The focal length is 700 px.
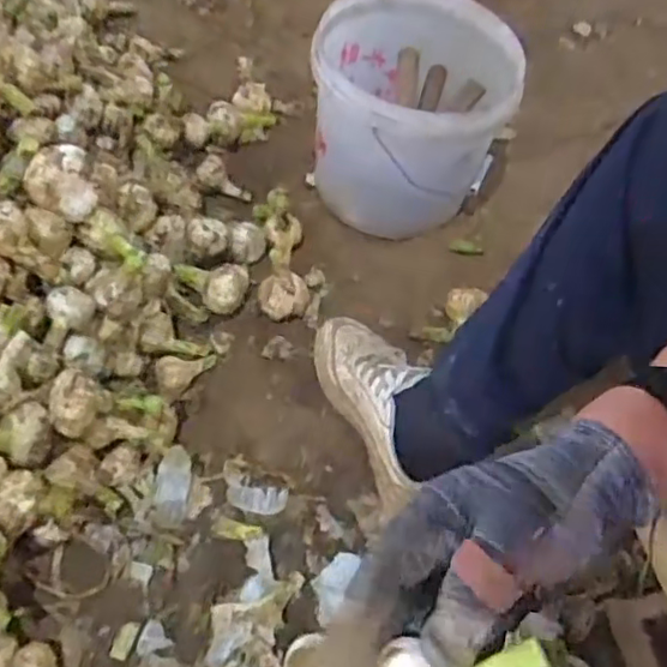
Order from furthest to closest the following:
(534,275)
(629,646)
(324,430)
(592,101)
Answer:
(592,101), (324,430), (629,646), (534,275)

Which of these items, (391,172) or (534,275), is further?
(391,172)

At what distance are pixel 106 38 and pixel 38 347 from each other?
0.559m

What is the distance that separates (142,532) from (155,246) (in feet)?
1.057

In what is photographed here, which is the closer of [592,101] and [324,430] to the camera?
[324,430]

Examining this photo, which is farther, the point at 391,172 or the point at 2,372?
the point at 391,172

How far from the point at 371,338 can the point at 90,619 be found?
37.5 cm

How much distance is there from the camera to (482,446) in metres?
0.641

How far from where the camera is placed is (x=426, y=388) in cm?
66.9

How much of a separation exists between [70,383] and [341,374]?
26.2 cm

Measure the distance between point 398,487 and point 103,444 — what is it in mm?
289

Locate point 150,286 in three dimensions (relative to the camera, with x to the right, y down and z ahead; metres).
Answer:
(-0.204, -0.055, 0.792)

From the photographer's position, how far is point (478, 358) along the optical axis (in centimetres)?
63.2

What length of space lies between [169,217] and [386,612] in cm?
62.0

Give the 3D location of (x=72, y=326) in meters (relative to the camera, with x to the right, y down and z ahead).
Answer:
(-0.264, -0.009, 0.723)

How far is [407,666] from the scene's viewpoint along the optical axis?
308 millimetres

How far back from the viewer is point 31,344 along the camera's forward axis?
691 millimetres

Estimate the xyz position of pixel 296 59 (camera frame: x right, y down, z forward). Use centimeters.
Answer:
(-5.7, -43.2, 107.5)

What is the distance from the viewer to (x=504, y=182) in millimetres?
1012

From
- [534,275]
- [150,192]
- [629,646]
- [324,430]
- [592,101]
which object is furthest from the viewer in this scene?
[592,101]

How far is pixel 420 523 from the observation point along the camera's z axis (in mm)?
337

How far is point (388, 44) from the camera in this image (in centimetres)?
88.2

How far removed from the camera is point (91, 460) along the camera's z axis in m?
0.704
